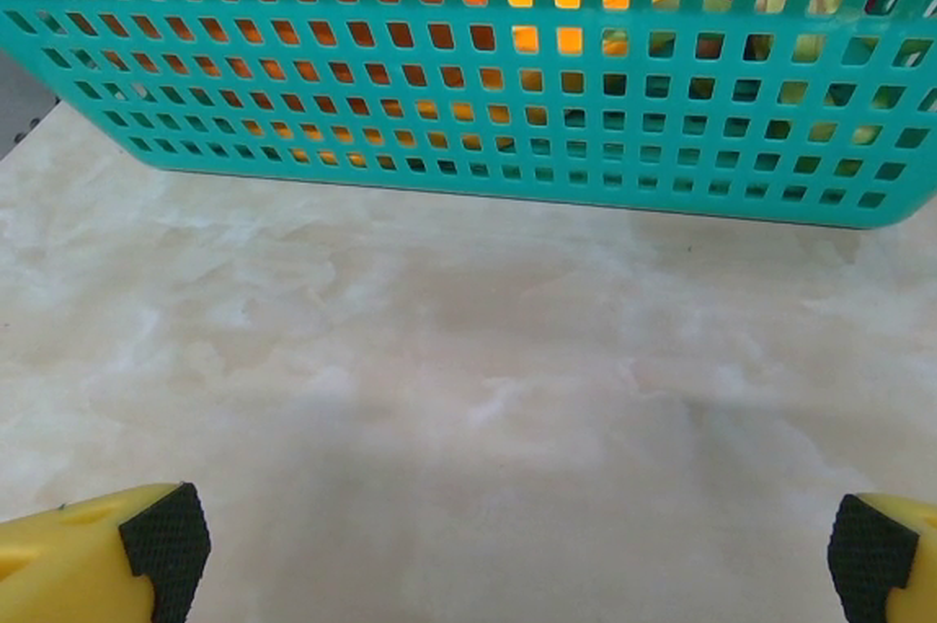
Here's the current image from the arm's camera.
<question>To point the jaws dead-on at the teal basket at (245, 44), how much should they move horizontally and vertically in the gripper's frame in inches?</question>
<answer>2.8 in to the left / 2.2 in up</answer>
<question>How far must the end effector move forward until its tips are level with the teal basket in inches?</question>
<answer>4.3 in</answer>
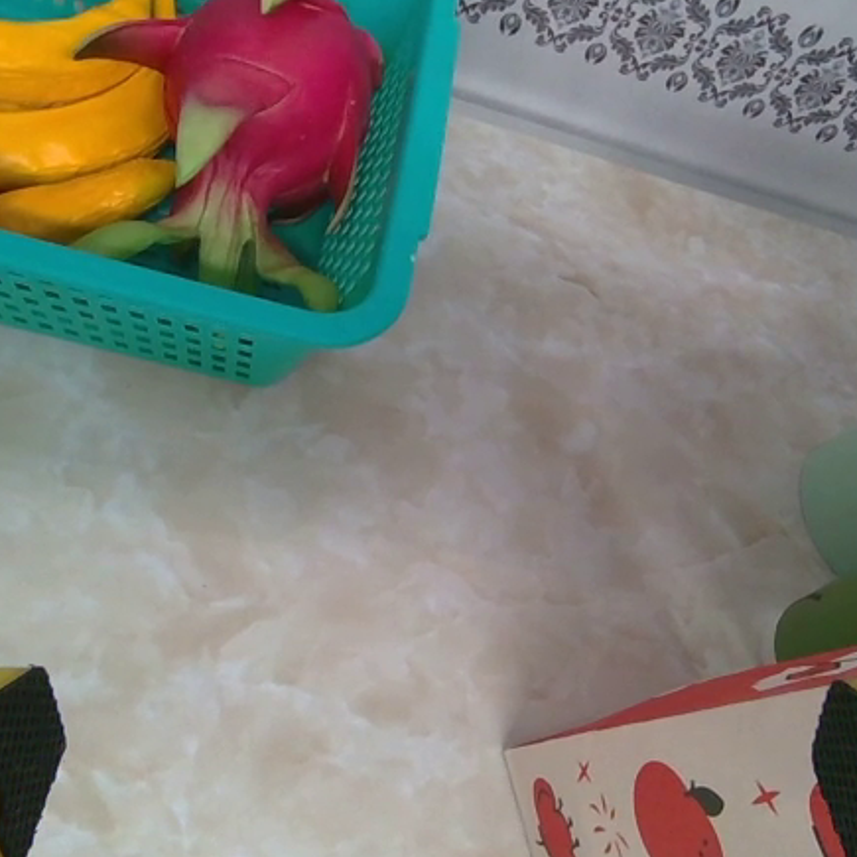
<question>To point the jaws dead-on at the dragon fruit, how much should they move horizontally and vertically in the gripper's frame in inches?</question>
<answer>2.8 in to the left / 2.5 in up</answer>
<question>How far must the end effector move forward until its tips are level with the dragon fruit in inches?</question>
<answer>11.4 in</answer>
